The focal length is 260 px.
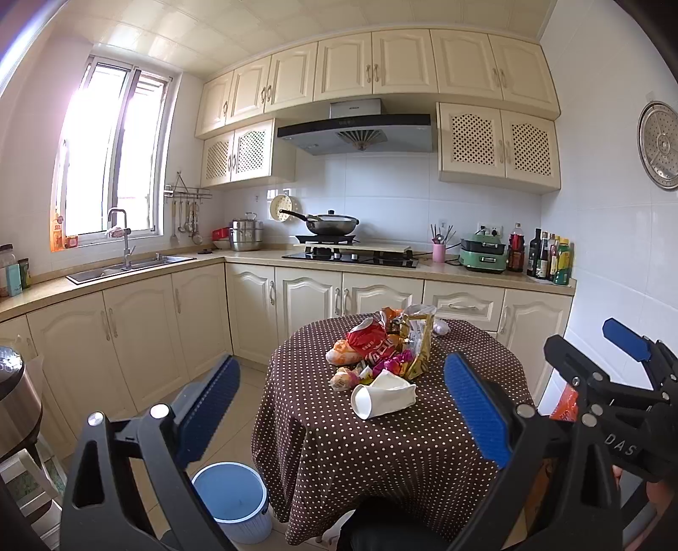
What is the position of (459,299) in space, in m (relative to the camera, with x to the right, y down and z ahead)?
(0.546, 0.075, 1.126)

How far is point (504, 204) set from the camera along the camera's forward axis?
4.676 ft

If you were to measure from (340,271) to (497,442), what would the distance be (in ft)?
4.06

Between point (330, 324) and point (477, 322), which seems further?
point (477, 322)

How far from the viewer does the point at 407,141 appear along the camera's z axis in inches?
53.71

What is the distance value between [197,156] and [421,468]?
234.2cm

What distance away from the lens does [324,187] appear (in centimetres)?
182.2

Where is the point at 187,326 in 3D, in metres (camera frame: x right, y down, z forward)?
(-0.877, 0.242, 1.288)

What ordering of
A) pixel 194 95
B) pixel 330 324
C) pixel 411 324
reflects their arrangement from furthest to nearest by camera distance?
pixel 194 95 > pixel 330 324 > pixel 411 324

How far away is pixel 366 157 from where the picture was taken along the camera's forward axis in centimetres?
167.9

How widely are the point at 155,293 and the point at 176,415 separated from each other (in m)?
1.32

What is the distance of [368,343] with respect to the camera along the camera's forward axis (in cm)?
50.9

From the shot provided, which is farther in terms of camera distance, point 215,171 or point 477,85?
point 215,171

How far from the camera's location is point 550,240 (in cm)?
104.7

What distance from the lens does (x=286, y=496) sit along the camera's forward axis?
0.45 meters

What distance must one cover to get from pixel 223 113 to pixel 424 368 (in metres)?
2.08

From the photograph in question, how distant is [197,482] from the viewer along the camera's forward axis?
1.742 ft

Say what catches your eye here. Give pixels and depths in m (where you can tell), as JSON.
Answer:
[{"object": "stove", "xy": [346, 259], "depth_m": 1.379}, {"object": "orange bag", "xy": [566, 402]}, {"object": "gold bag", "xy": [418, 339], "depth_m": 0.485}, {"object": "pink wrapper", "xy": [391, 364]}, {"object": "red snack bag", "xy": [370, 339], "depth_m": 0.516}, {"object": "sink", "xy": [121, 269]}]
